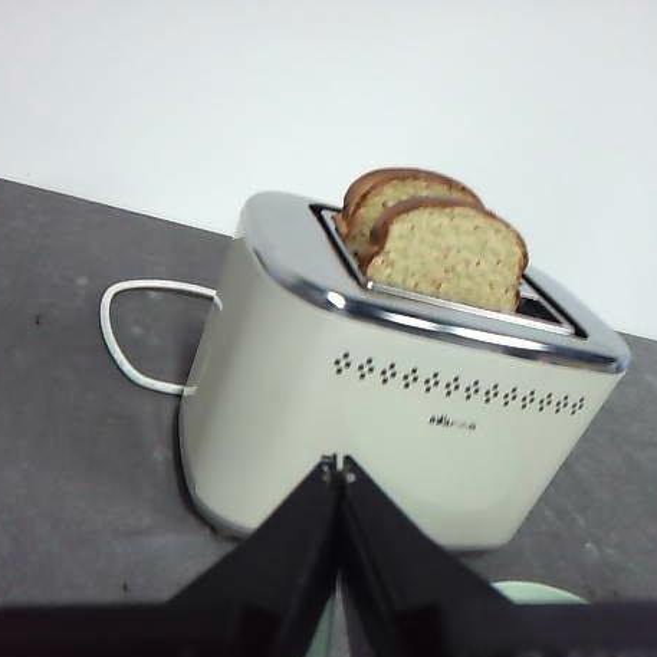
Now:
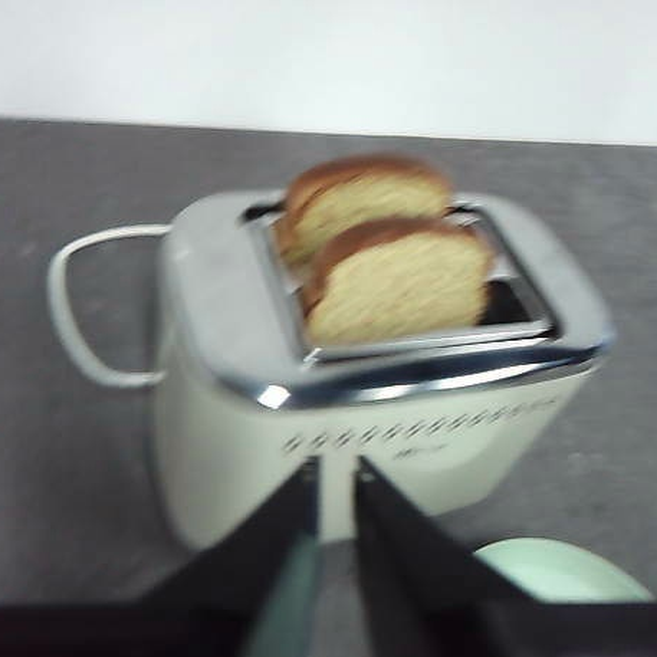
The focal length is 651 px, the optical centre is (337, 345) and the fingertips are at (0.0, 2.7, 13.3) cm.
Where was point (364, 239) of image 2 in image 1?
[419, 202]
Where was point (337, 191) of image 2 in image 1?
[392, 188]
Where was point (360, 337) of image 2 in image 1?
[409, 290]
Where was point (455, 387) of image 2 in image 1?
[493, 343]
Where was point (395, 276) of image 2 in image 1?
[441, 249]
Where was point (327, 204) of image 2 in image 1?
[383, 197]
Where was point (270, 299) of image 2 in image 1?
[333, 246]
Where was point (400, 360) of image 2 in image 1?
[445, 310]
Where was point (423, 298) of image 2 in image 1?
[463, 280]
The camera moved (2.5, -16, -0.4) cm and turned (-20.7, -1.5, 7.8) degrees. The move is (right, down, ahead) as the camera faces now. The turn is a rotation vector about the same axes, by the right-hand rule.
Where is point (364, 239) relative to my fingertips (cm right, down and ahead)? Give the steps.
In image 1: (419, 202)
Lens distortion: small
Without the rotation = (419, 202) rotated by (20.7, 1.5, -7.8) degrees = (410, -93)
Shift in y = -93 - 239 = -332 px
Pixels from centre = -93 - 345 = -438 px
Depth = (focal length * move down - pixels from centre * move ahead) / shift = (651 * (-16) - (-438) * (-0.4)) / (-332) = (-10416 - 175.2) / (-332) = -10591.2 / (-332) = 31.9 cm
Right of the camera = (x - centre x) * depth / focal length = (364 - 337) * 31.9 / 651 = 1.3 cm
Down from the camera = (y - centre y) * depth / focal length = (239 - 345) * 31.9 / 651 = -5.2 cm
From the fingertips = (right, down, depth) - fingertips = (1.3, -5.2, 31.9) - (0.0, 2.7, 13.3) = (1.3, -7.9, 18.6) cm
Between the fingers? no
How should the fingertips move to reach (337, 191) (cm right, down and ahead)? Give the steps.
In image 1: (392, 188)
Lens distortion: small
Without the rotation = (392, 188) rotated by (20.7, 1.5, -7.8) degrees = (377, -107)
Shift in y = -107 - 191 = -298 px
Pixels from centre = -107 - 345 = -452 px
Depth = (focal length * move down - pixels from centre * move ahead) / shift = (651 * (-16) - (-452) * (-0.4)) / (-298) = (-10416 - 180.8) / (-298) = -10596.8 / (-298) = 35.6 cm
Right of the camera = (x - centre x) * depth / focal length = (337 - 337) * 35.6 / 651 = 0.0 cm
Down from the camera = (y - centre y) * depth / focal length = (191 - 345) * 35.6 / 651 = -8.4 cm
From the fingertips = (right, down, depth) - fingertips = (0.0, -8.4, 35.6) - (0.0, 2.7, 13.3) = (0.0, -11.1, 22.3) cm
Between the fingers? no
